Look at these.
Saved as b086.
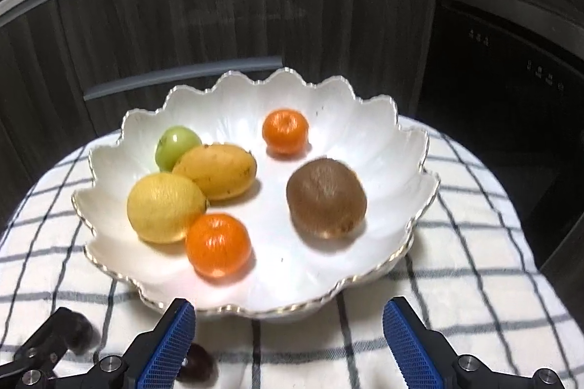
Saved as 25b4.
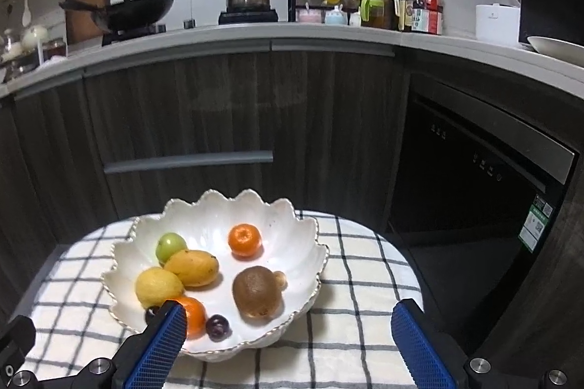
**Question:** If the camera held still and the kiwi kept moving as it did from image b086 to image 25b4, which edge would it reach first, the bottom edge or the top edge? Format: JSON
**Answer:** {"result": "the bottom edge"}

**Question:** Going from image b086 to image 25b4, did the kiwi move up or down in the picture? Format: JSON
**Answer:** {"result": "down"}

